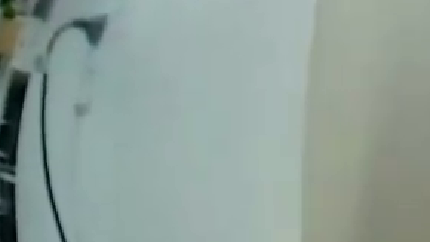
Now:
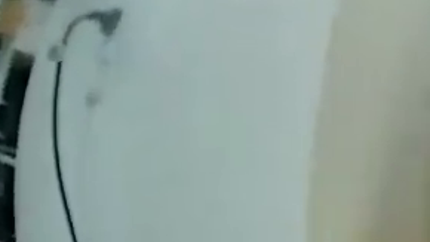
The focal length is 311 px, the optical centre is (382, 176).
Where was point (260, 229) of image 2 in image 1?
[246, 236]
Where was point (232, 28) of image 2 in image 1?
[212, 26]
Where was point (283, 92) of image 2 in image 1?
[265, 87]
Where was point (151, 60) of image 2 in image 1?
[136, 65]
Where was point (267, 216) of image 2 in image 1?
[253, 221]
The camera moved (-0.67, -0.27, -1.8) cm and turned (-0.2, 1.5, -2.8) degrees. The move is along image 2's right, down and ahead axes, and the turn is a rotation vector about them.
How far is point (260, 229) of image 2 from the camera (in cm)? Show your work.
Match in image 1: (246, 236)
Lens distortion: too large to triangulate
Depth ~ 16.6 cm
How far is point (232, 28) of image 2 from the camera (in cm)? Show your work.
Match in image 1: (212, 26)
Lens distortion: too large to triangulate
Depth ~ 18.0 cm
